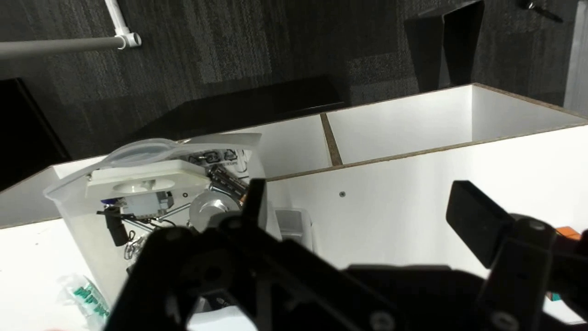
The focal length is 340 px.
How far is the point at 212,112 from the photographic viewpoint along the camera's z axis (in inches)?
34.23

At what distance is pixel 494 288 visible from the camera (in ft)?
0.25

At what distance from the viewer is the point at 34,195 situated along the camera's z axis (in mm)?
665

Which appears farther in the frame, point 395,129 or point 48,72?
point 48,72

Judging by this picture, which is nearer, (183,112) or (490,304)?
(490,304)

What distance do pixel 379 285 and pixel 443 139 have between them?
0.67 metres

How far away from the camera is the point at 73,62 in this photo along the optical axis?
3.677ft

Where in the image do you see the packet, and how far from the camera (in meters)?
(92,296), 0.462 meters

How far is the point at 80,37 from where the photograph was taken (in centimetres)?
109.1

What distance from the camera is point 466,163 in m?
0.39

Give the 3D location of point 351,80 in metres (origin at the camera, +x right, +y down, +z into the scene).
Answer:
(0.186, -0.290, 1.128)

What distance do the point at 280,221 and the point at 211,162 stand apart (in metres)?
0.14

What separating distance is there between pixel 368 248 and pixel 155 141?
0.30m

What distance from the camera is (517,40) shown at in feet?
3.56

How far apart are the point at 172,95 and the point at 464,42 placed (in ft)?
2.99

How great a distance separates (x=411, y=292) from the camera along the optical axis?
0.09 meters

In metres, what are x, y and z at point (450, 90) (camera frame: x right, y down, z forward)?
(0.303, -0.149, 0.658)

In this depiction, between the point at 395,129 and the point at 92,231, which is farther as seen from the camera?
the point at 395,129
